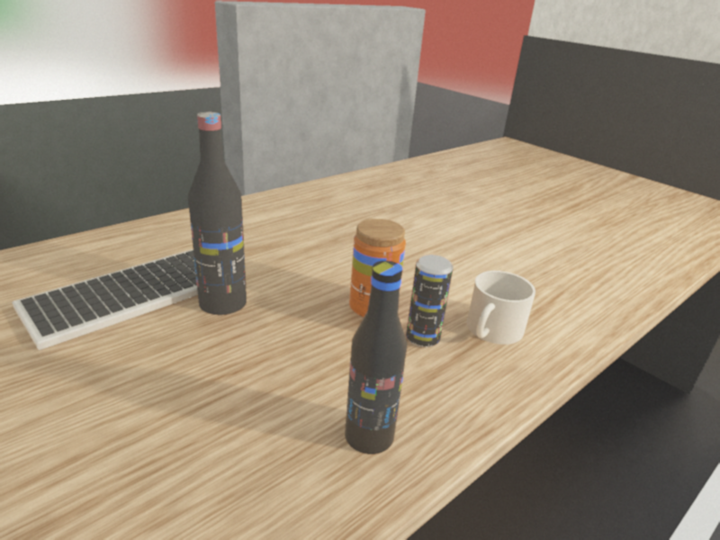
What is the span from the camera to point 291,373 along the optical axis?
0.705m

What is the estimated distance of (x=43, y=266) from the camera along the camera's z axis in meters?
0.900

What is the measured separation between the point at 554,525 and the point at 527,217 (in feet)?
2.391

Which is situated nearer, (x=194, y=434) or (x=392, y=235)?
(x=194, y=434)

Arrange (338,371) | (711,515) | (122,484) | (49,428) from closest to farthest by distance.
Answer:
(711,515) → (122,484) → (49,428) → (338,371)

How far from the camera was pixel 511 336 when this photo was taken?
31.11 inches

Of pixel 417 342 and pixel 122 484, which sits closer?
pixel 122 484

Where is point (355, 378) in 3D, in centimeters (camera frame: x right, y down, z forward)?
(-0.5, 11.6, 55.4)

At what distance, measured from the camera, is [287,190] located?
128.7 cm

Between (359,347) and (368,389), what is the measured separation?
0.160 feet

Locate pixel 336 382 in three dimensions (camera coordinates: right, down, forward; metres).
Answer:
(-0.032, 0.151, 0.698)

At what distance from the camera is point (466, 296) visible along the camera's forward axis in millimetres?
910

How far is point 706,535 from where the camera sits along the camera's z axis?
408 mm

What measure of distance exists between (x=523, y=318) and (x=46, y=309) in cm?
71.2

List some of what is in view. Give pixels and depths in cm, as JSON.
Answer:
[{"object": "can", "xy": [428, 300], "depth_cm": 72.9}, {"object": "bottle", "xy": [217, 226], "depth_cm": 73.6}, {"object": "mug", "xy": [499, 311], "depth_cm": 76.8}, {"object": "jar", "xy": [369, 251], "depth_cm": 76.6}]

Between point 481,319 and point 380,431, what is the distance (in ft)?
0.835

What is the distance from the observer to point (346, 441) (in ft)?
2.000

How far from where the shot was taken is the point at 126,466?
1.837ft
